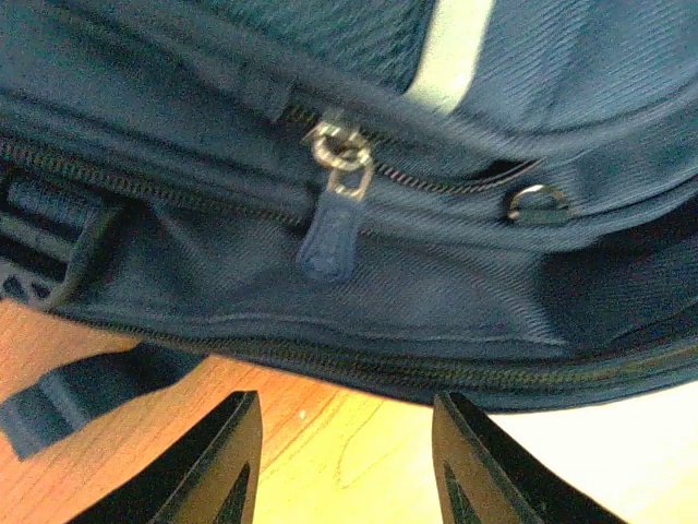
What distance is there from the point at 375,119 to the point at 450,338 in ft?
0.18

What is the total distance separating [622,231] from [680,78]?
0.115 feet

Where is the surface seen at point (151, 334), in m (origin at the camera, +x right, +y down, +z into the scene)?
(-0.052, 0.019, 0.114)

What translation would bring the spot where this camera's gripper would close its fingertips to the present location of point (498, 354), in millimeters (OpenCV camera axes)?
(35, -13, 5)

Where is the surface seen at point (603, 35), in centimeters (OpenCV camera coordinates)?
(4.4, -3.9, 7.2)

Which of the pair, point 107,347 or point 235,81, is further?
point 107,347

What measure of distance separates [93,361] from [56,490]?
65 mm

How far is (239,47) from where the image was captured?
2.67 inches

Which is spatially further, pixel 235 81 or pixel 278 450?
pixel 278 450

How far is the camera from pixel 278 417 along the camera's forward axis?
161mm

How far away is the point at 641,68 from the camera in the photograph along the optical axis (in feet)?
0.24

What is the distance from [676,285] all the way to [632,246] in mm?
12

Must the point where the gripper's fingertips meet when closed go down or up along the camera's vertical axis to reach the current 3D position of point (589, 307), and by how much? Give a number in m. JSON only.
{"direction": "up", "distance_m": 0.024}

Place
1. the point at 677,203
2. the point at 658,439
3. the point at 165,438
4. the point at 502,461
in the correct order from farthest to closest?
the point at 165,438 → the point at 658,439 → the point at 677,203 → the point at 502,461

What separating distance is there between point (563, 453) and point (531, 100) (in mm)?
120

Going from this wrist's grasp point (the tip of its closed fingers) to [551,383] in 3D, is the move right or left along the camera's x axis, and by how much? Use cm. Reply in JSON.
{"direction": "right", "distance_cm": 4.7}

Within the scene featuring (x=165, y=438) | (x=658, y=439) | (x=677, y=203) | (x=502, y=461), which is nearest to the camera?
(x=502, y=461)

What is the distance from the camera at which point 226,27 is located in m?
0.07

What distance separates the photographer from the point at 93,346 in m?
0.18

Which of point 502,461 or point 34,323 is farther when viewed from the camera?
point 34,323

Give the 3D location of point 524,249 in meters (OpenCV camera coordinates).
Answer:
(0.042, -0.003, 0.099)

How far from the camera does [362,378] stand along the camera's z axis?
10.5cm

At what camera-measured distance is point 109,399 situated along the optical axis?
170 millimetres

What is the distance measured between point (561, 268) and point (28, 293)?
0.14m

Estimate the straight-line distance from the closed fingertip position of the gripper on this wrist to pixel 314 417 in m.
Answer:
0.07

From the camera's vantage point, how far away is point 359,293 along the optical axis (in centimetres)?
10.5

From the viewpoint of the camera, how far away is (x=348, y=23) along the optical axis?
6.7 cm
